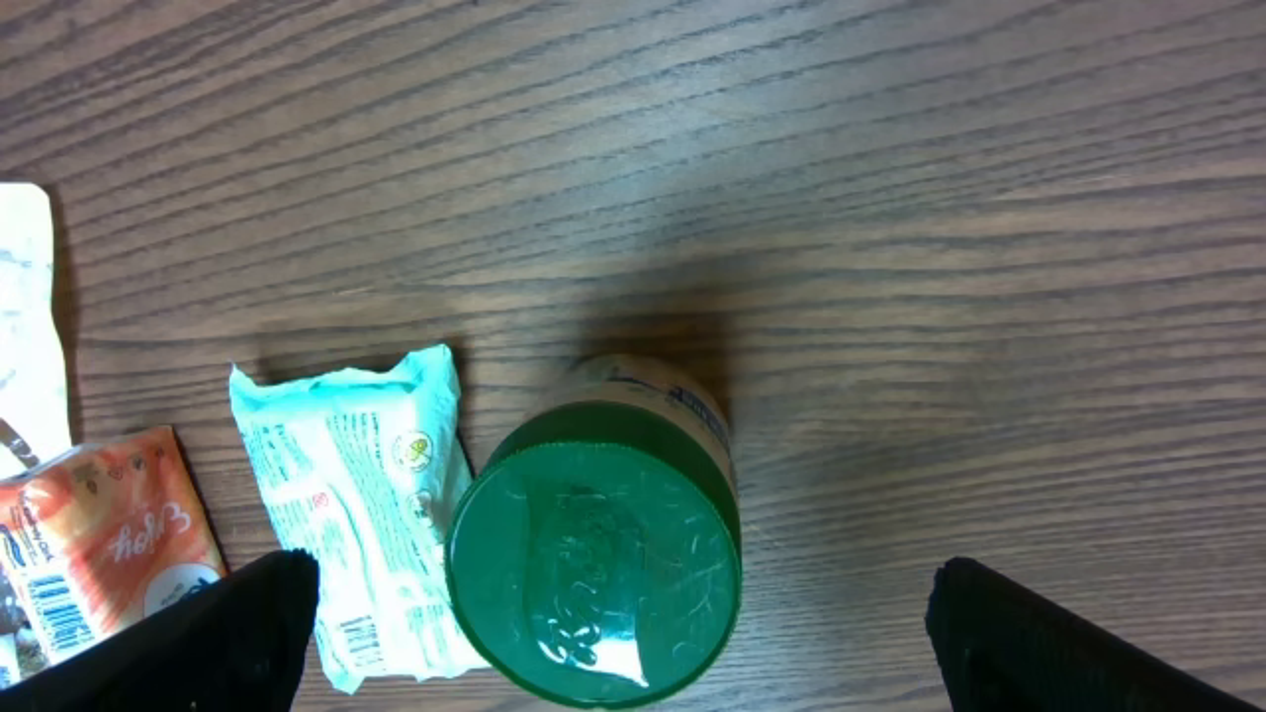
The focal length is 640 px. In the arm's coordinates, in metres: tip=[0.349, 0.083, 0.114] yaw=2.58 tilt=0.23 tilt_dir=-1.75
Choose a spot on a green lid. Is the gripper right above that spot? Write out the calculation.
Green lid: pixel (596, 574)
Spot straight below the gripper: (643, 488)
Error right in the picture ≈ -0.009 m
Error up in the picture ≈ -0.019 m
Picture right, in the arm's axes = (cos(yaw), sin(yaw)) = (cos(2.58), sin(2.58)) = (-0.846, 0.533)
Picture up, in the arm's axes = (-sin(yaw), cos(yaw)) = (-0.533, -0.846)
Move = error right × picture right + error up × picture up = -0.009 × (-0.846, 0.533) + (-0.019) × (-0.533, -0.846) = (0.018, 0.011) m
New position = tip + move = (0.349, 0.083) + (0.018, 0.011) = (0.367, 0.094) m
Length of the move = √(0.018² + 0.011²) = 0.021 m
Lined up (within 0.02 m)? 0.021 ≥ 0.02, so no
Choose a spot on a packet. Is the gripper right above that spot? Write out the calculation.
Packet: pixel (349, 432)
Spot straight below the gripper: (643, 488)
Error right in the picture ≈ -0.096 m
Error up in the picture ≈ -0.013 m (measured parallel to the ground, though from here the point appears above the landing spot)
Picture right, in the arm's axes = (cos(yaw), sin(yaw)) = (cos(2.58), sin(2.58)) = (-0.846, 0.533)
Picture up, in the arm's axes = (-sin(yaw), cos(yaw)) = (-0.533, -0.846)
Move = error right × picture right + error up × picture up = -0.096 × (-0.846, 0.533) + (-0.013) × (-0.533, -0.846) = (0.088, -0.040) m
New position = tip + move = (0.349, 0.083) + (0.088, -0.040) = (0.437, 0.043) m
Length of the move = √(0.088² + (-0.040)²) = 0.097 m
Lined up (within 0.02 m)? 0.097 ≥ 0.02, so no
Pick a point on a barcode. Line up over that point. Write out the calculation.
Barcode: pixel (359, 629)
Spot straight below the gripper: (643, 488)
Error right in the picture ≈ -0.105 m
Error up in the picture ≈ -0.091 m
Picture right, in the arm's axes = (cos(yaw), sin(yaw)) = (cos(2.58), sin(2.58)) = (-0.846, 0.533)
Picture up, in the arm's axes = (-sin(yaw), cos(yaw)) = (-0.533, -0.846)
Move = error right × picture right + error up × picture up = -0.105 × (-0.846, 0.533) + (-0.091) × (-0.533, -0.846) = (0.137, 0.021) m
New position = tip + move = (0.349, 0.083) + (0.137, 0.021) = (0.486, 0.104) m
Length of the move = √(0.137² + 0.021²) = 0.139 m
Lined up before moving (within 0.02 m)? 0.139 ≥ 0.02, so no
